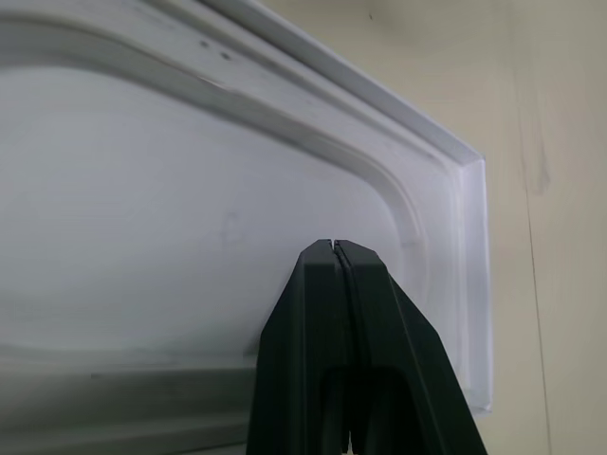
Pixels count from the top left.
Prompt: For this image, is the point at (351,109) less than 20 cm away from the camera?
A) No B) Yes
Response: B

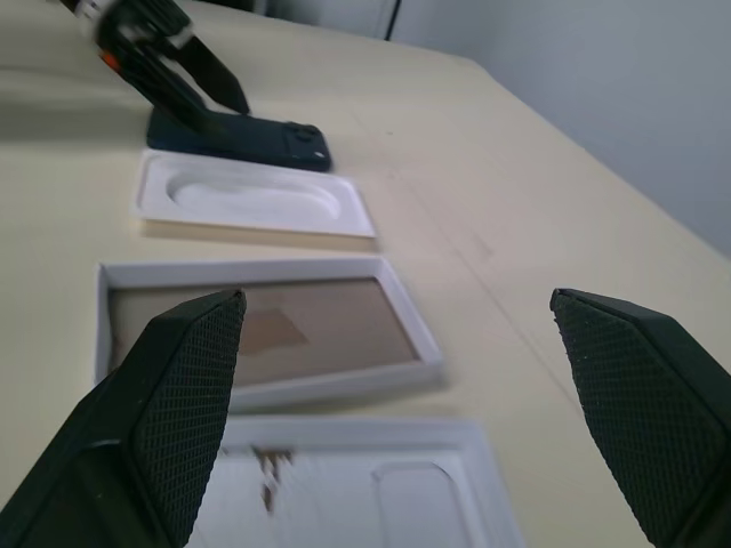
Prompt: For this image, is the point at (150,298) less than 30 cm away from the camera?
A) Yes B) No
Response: A

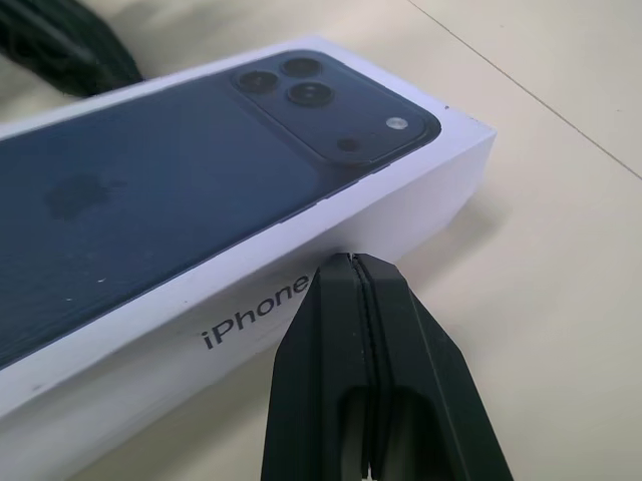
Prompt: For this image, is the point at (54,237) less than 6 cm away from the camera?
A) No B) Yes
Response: A

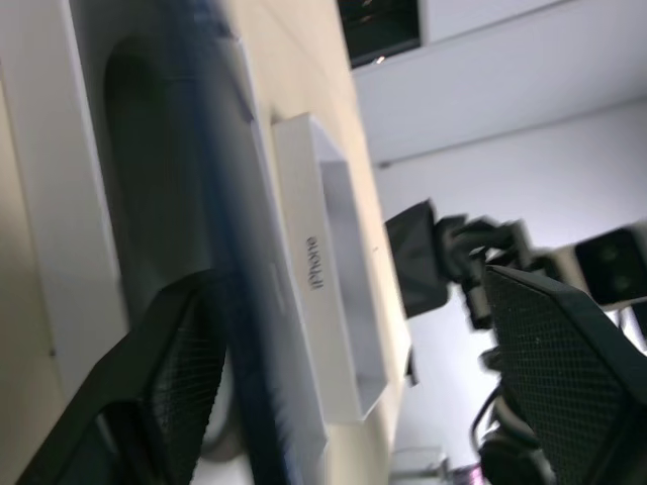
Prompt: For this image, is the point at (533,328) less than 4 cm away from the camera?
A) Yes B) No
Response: B

